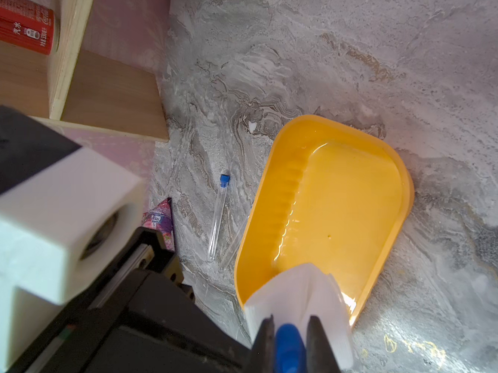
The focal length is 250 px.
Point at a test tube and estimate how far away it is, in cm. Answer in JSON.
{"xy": [223, 177], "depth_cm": 44.8}
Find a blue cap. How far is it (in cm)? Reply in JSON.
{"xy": [290, 353], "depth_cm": 8.5}
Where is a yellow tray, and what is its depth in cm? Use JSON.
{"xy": [335, 194], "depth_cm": 31.1}
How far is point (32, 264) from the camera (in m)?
0.063
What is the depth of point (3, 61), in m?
0.434
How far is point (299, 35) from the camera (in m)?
0.360
